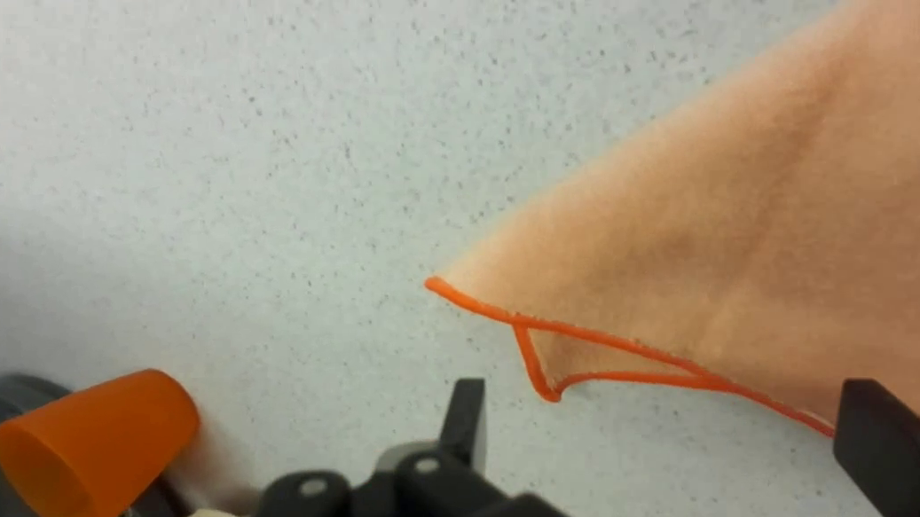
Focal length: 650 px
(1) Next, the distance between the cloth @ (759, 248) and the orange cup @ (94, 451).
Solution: About 343 millimeters.
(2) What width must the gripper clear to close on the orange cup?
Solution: About 67 millimeters.
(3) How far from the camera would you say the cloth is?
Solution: About 207 millimeters.
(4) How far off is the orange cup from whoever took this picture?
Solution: About 342 millimeters.
